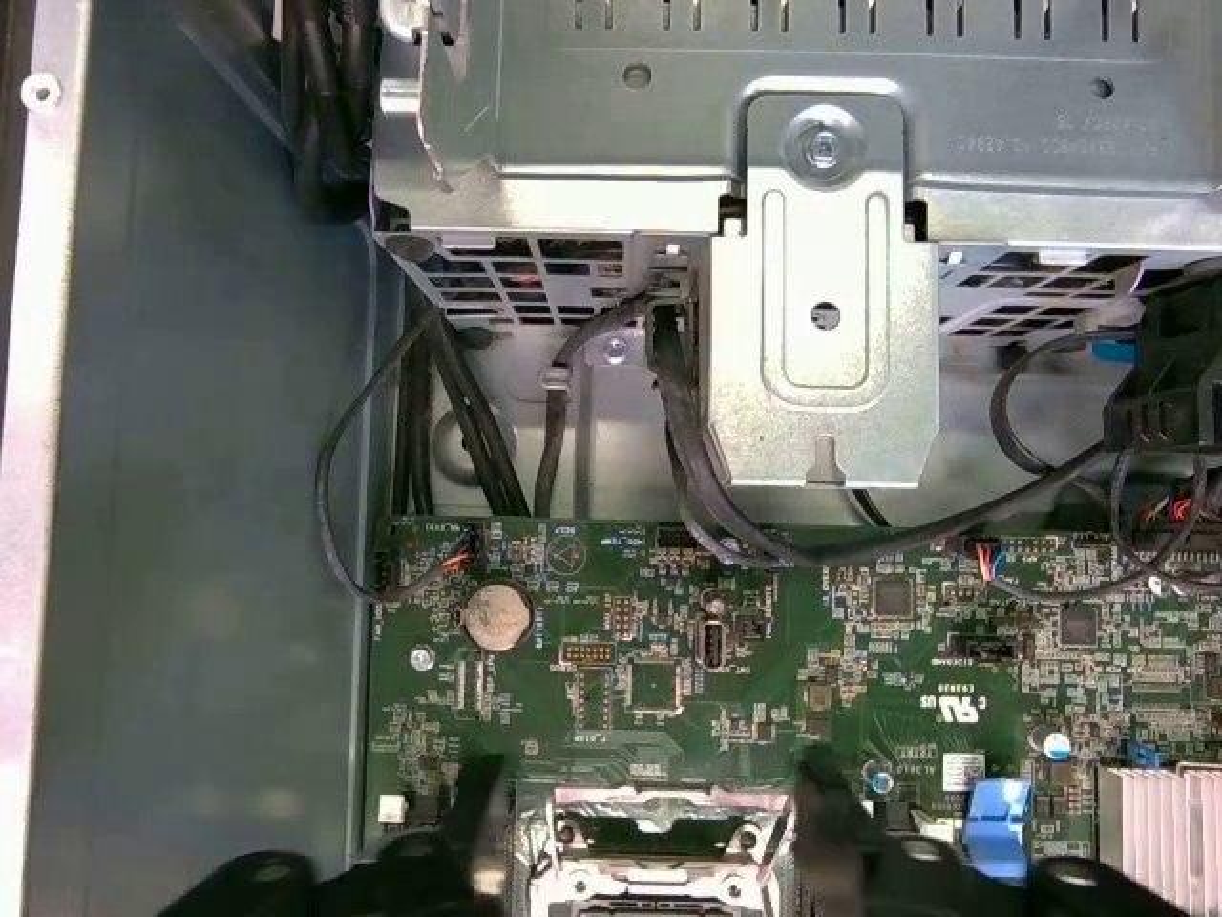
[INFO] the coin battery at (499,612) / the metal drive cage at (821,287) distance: 13.4 centimetres
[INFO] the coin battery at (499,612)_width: 2.1 centimetres
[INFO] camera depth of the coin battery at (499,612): 23.0 centimetres
